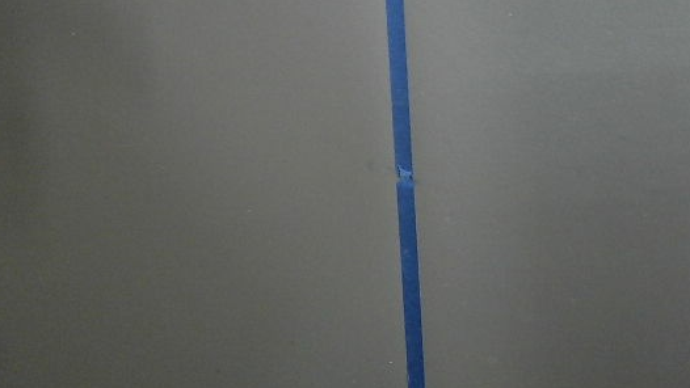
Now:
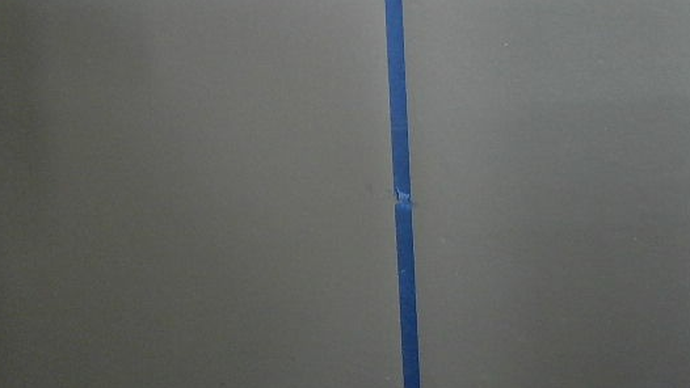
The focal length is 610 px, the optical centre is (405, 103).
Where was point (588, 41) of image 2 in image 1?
[595, 10]
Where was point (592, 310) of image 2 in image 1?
[600, 289]
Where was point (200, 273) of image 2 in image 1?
[192, 256]
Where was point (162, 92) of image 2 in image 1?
[150, 67]
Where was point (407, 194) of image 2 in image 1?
[409, 172]
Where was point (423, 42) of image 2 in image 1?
[424, 13]
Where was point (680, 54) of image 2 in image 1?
[689, 23]
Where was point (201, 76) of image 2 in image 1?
[191, 50]
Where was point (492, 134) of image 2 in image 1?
[497, 108]
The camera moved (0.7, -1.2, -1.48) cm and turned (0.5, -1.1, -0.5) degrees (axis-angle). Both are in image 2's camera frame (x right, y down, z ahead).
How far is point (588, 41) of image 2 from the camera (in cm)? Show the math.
In image 1: (595, 10)
Lens distortion: small
Corrected for the turn = (595, 10) rotated by (-0.5, 1.1, 0.5) degrees = (608, 17)
Disparity in y = 17 - 41 = -24 px
Pixels from centre = 17 - 103 = -86 px
Depth = (focal length * move down - pixels from centre * move ahead) / disparity = (610 * (-1.2) - (-86) * (-1.48)) / (-24) = (-732 - 127.28) / (-24) = -859.28 / (-24) = 35.8 cm
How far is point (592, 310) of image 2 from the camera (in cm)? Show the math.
In image 1: (600, 289)
Lens distortion: small
Corrected for the turn = (600, 289) rotated by (-0.5, 1.1, 0.5) degrees = (612, 298)
Disparity in x = 612 - 592 = 20 px
Pixels from centre = 612 - 405 = 207 px
Depth = (focal length * move right - pixels from centre * move ahead) / disparity = (610 * 0.7 - 207 * (-1.48)) / 20 = (427 - (-306.36)) / 20 = 733.36 / 20 = 36.7 cm
